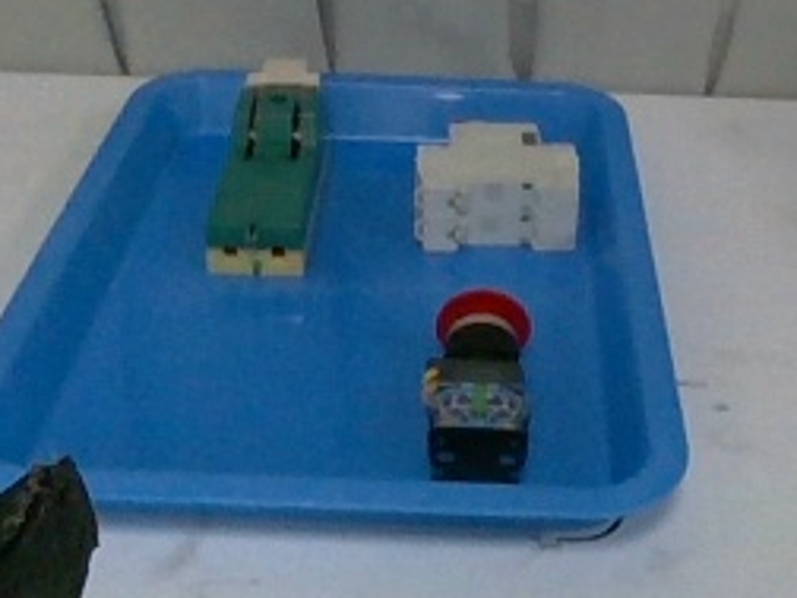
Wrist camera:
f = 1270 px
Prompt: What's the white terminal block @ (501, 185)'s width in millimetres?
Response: Around 73 mm

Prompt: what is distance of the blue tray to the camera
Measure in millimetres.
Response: Around 505 mm

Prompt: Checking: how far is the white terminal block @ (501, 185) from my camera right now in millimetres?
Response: Around 582 mm

